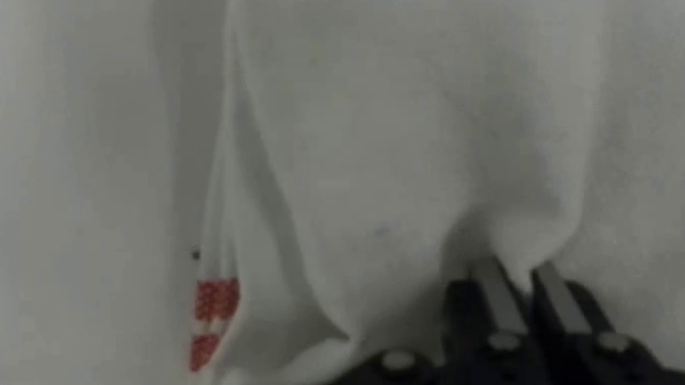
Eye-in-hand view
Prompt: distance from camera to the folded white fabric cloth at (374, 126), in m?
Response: 0.158 m

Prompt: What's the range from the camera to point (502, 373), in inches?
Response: 4.7 in

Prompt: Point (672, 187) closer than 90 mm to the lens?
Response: no

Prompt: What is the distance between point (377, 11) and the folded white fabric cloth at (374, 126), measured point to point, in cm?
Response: 2.3 cm

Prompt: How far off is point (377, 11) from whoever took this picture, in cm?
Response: 15.0 cm

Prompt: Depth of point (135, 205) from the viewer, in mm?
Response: 172 mm

